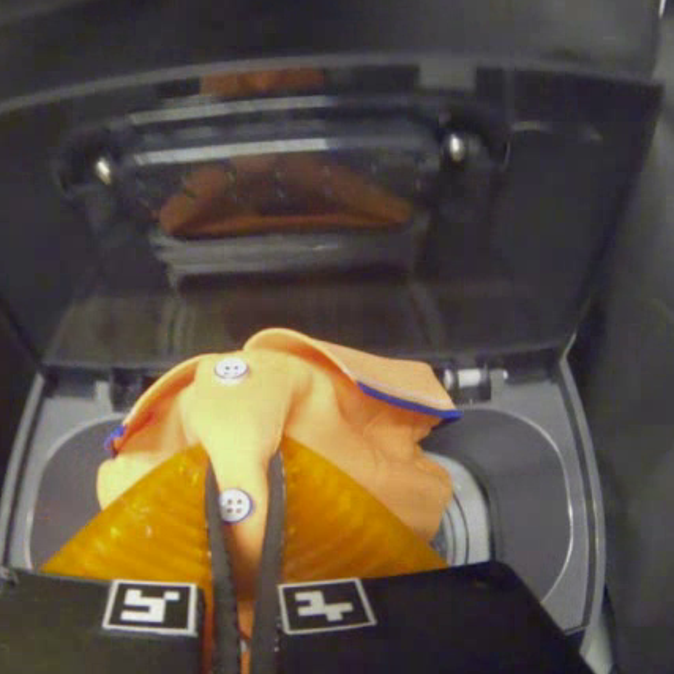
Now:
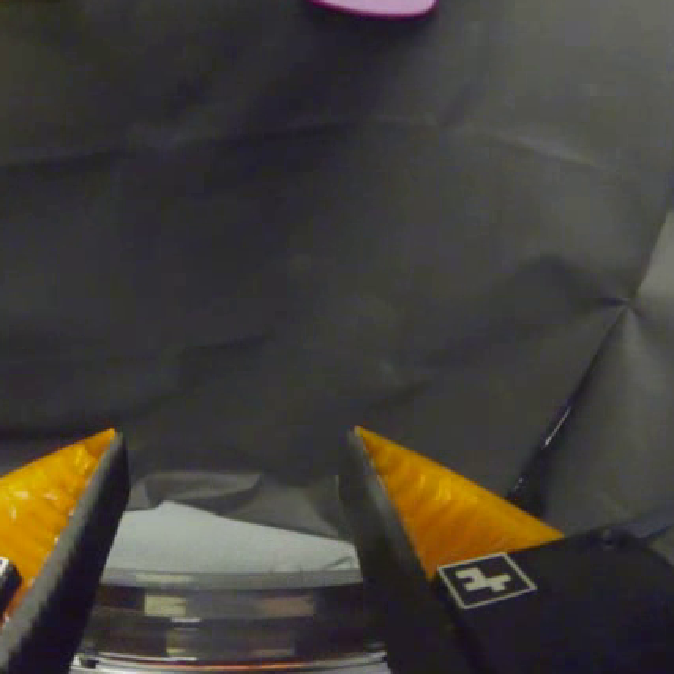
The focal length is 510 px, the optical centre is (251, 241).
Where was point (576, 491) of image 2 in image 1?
[636, 300]
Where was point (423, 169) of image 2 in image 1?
out of view
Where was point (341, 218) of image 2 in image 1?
[369, 26]
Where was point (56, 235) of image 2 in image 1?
[134, 56]
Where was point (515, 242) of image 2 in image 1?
[519, 40]
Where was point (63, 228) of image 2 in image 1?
[140, 49]
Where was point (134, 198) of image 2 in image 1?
[196, 18]
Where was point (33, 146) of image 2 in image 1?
out of view
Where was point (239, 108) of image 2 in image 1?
out of view
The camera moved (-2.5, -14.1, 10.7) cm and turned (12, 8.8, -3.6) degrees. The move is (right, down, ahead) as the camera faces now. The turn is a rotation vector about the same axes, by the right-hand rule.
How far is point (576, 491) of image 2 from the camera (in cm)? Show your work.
Same point in image 1: (636, 300)
Lens distortion: too large to triangulate
Depth ≈ 50.6 cm
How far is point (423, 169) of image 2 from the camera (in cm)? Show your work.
Same point in image 1: out of view, so can't triangulate
Depth ≈ 47.4 cm
